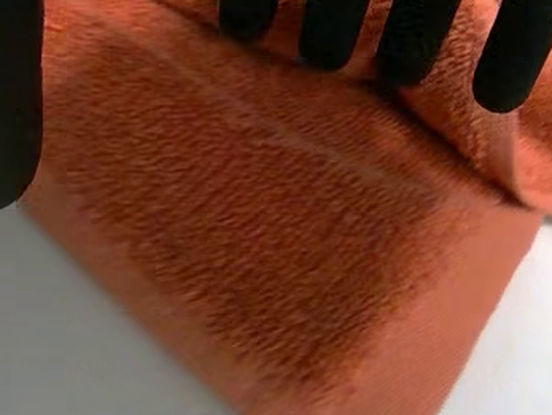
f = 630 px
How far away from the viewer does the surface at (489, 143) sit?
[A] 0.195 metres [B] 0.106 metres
A
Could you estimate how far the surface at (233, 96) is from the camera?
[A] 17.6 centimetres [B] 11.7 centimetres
A
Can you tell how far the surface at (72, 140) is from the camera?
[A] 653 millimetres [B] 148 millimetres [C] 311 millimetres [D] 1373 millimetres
B
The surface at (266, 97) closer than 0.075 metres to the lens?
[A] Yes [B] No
B
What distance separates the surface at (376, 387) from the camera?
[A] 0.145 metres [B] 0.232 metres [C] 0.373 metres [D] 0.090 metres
A
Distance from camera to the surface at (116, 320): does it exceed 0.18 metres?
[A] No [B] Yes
A
